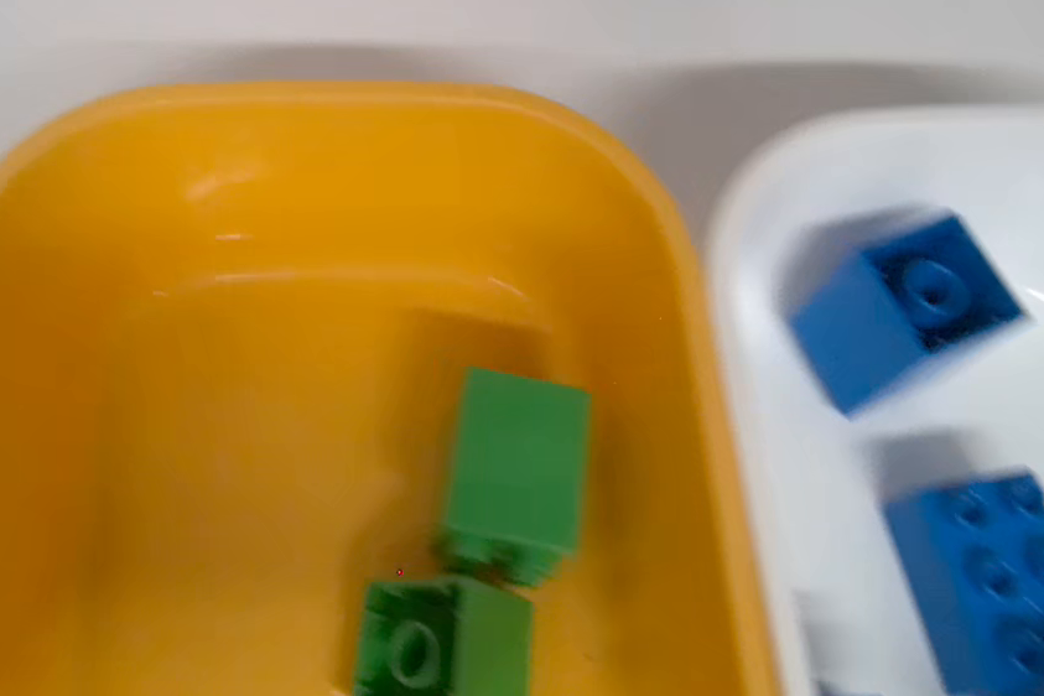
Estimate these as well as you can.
[request] If the blue lego located at (913, 297) is dragged toward the small green lego located at (442, 644), which side of the blue lego located at (913, 297) leads, right or left?
[reply] Left.
[request] Cutting away the image from the top down, is the small green lego located at (442, 644) gone before the green brick located at (517, 489)?
[reply] No.
[request] From the camera's view, would pushing the green brick located at (517, 489) on its left side make it slide toward the blue lego located at (913, 297)?
[reply] Yes.
